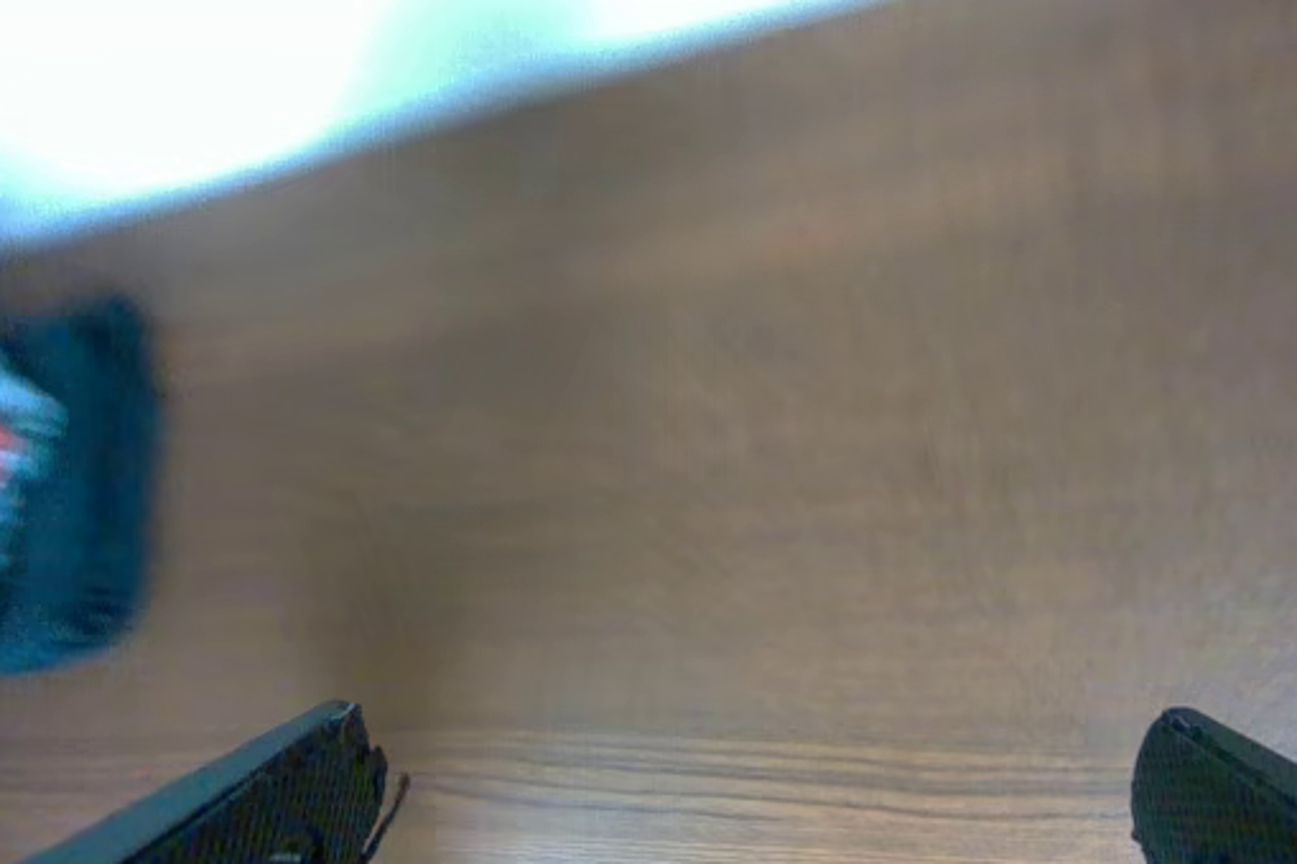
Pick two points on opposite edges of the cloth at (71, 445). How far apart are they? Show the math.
Physical size ~ 23.9 cm
Edge pixels: (53, 667), (83, 307)
Size in pixels = sqrt((83 - 53)**2 + (667 - 307)**2) = 361 px
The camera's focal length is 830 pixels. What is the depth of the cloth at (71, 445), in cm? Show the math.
Distance from the camera = focal length * physical size / size in pixels = 830 * 23.9 / 361 = 55.0 cm
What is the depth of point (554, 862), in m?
0.420
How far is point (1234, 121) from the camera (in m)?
0.363
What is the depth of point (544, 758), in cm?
43.0
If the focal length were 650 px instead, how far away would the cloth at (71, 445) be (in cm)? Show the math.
Distance from the camera = focal length * physical size / size in pixels = 650 * 23.9 / 361 = 43.0 cm
